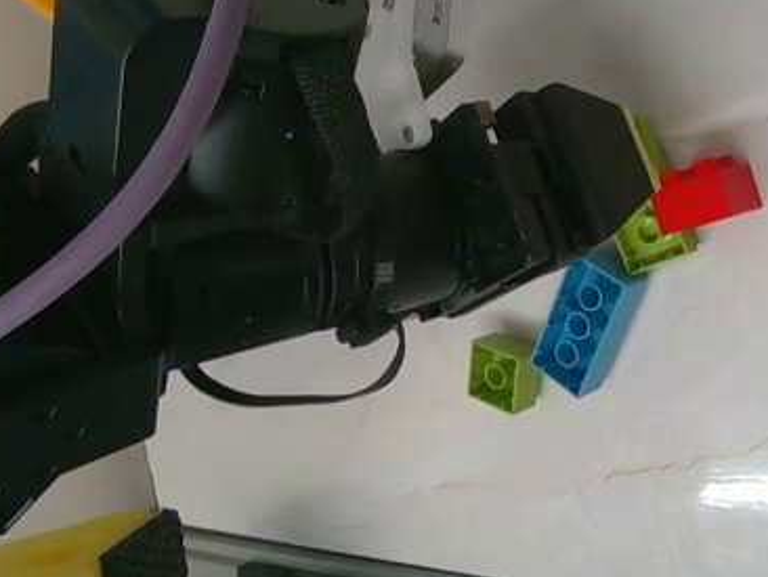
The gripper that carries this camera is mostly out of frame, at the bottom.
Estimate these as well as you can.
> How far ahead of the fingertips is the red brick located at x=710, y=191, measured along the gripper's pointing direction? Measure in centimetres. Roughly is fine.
23 cm.
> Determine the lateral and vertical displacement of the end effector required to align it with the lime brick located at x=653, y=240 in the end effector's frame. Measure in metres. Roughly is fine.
Right 0.07 m and down 0.08 m.
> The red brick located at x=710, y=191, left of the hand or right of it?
Right.
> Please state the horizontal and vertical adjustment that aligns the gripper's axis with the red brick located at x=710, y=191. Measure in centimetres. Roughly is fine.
Right 9 cm and down 5 cm.
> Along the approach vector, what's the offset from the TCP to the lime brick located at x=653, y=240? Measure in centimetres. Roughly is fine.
26 cm.
